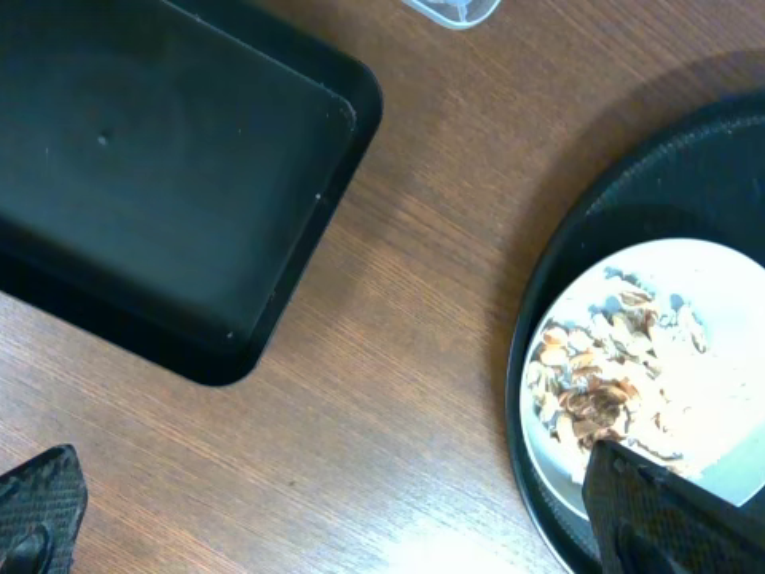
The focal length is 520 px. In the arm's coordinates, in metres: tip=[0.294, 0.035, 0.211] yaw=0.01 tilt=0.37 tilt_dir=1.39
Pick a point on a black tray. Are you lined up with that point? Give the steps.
Black tray: pixel (732, 182)
Where the gripper would land: (310, 309)
Offset right in the picture ~ 0.267 m
Offset up in the picture ~ 0.081 m
Picture right, in the arm's axes = (cos(yaw), sin(yaw)) = (cos(0.01), sin(0.01)) = (1.000, 0.010)
Picture up, in the arm's axes = (-sin(yaw), cos(yaw)) = (-0.010, 1.000)
Move = offset right * picture right + offset up * picture up = 0.267 * (1.000, 0.010) + 0.081 * (-0.010, 1.000) = (0.266, 0.084) m
Target = tip + move = (0.294, 0.035) + (0.266, 0.084) = (0.560, 0.119) m
Length of the move = sqrt(0.266**2 + 0.084**2) = 0.279 m
Lined up (within 0.02 m)? 0.279 >= 0.02, so no
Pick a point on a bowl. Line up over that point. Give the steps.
Bowl: pixel (694, 271)
Where the gripper would land: (310, 309)
Offset right in the picture ~ 0.240 m
Offset up in the picture ~ 0.025 m
Picture right, in the arm's axes = (cos(yaw), sin(yaw)) = (cos(0.01), sin(0.01)) = (1.000, 0.010)
Picture up, in the arm's axes = (-sin(yaw), cos(yaw)) = (-0.010, 1.000)
Move = offset right * picture right + offset up * picture up = 0.240 * (1.000, 0.010) + 0.025 * (-0.010, 1.000) = (0.240, 0.027) m
Target = tip + move = (0.294, 0.035) + (0.240, 0.027) = (0.534, 0.062) m
Length of the move = sqrt(0.240**2 + 0.027**2) = 0.242 m
Already lined up (within 0.02 m)? 0.242 >= 0.02, so no
